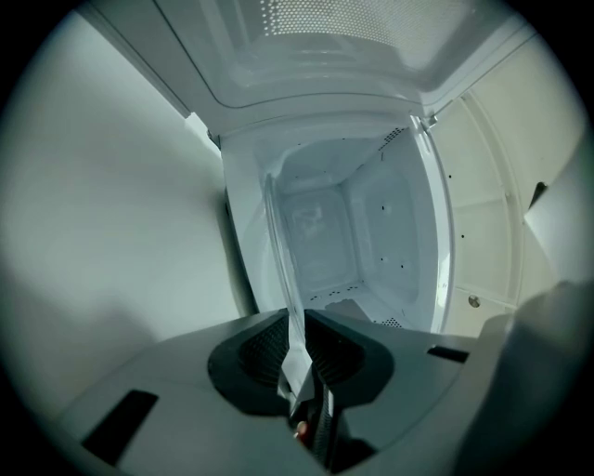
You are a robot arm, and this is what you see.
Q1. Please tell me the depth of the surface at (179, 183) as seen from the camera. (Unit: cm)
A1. around 8.0 centimetres

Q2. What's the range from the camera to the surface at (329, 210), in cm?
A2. around 37.8 centimetres

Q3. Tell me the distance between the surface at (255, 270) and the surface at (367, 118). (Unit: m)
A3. around 0.178 metres

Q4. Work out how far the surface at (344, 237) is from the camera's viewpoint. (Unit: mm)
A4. around 382 millimetres

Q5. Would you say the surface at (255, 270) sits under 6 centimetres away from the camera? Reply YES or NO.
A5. NO

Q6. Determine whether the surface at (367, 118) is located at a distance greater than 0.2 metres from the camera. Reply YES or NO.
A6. NO

